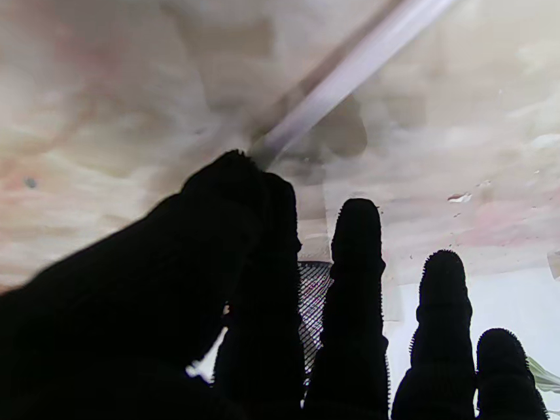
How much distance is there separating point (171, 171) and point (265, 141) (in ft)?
0.125

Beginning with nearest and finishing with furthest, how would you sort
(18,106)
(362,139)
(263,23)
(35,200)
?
(263,23)
(18,106)
(362,139)
(35,200)

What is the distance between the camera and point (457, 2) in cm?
6.9

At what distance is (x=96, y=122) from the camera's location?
0.102 m

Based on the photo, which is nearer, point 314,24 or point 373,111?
point 314,24

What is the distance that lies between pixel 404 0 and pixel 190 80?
1.98 inches

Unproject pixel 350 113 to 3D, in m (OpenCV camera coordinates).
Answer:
(0.021, -0.028, 0.104)

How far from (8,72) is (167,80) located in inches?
1.23

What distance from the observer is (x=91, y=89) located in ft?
0.296

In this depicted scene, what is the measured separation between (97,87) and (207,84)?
0.024 m

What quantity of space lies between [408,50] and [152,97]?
63 mm

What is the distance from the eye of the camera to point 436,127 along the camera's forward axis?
11.4 centimetres

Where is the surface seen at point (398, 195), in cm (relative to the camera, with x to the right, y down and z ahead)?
(6.0, -0.7, 17.5)

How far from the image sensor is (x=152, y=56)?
0.266 feet

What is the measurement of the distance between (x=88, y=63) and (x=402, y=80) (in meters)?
0.073

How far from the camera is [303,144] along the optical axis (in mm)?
120

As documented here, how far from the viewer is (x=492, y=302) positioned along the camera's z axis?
58.0cm

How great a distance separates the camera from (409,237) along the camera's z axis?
0.271 m

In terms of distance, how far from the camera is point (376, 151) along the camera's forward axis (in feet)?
0.419

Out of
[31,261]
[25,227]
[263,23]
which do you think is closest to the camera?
[263,23]

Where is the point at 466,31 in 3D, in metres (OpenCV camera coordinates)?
(0.042, -0.040, 0.076)

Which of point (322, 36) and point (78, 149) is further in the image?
point (78, 149)
